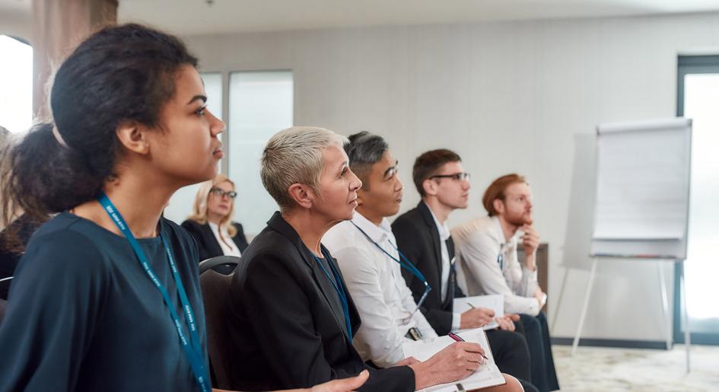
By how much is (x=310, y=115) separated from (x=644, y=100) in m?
2.94

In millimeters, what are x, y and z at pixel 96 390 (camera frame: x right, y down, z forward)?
(-379, 281, 933)

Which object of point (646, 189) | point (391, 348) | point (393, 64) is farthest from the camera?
point (393, 64)

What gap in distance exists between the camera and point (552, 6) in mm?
5320

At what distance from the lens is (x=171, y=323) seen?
1.01 m

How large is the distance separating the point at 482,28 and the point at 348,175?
4.50 metres

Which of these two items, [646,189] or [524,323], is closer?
[524,323]

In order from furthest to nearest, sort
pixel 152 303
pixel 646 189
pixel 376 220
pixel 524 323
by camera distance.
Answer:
pixel 646 189 → pixel 524 323 → pixel 376 220 → pixel 152 303

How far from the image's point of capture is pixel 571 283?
222 inches

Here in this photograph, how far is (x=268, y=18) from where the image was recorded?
5746mm

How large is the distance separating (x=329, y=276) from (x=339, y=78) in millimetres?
4578

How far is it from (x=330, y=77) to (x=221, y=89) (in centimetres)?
108

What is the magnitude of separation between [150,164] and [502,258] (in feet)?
9.67

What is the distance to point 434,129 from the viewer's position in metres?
5.89

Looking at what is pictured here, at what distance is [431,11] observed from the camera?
18.0 feet

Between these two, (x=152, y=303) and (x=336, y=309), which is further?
(x=336, y=309)

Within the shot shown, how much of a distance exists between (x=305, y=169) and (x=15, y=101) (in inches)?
162

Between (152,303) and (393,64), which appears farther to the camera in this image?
(393,64)

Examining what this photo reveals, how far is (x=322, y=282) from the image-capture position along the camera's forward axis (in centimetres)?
157

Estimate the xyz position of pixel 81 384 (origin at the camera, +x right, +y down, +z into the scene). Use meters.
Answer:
(-0.40, 0.27, 0.93)

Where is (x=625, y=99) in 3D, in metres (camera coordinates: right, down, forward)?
(2.29, -0.83, 5.57)

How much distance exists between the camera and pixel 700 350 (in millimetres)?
5359

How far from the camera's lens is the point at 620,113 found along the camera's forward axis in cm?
557
